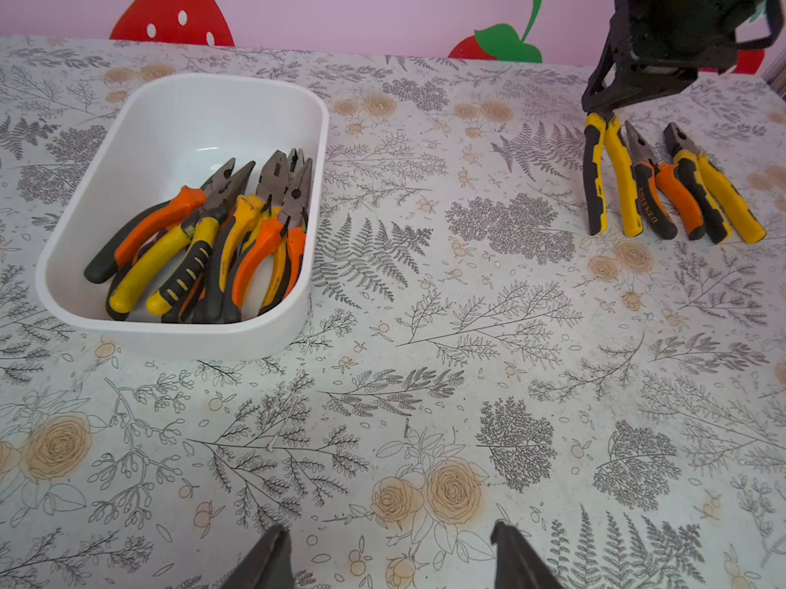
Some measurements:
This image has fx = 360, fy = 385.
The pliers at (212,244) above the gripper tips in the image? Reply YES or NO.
YES
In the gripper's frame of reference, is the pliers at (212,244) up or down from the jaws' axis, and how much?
up: 0.9 in
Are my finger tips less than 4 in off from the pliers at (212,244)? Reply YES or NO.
NO
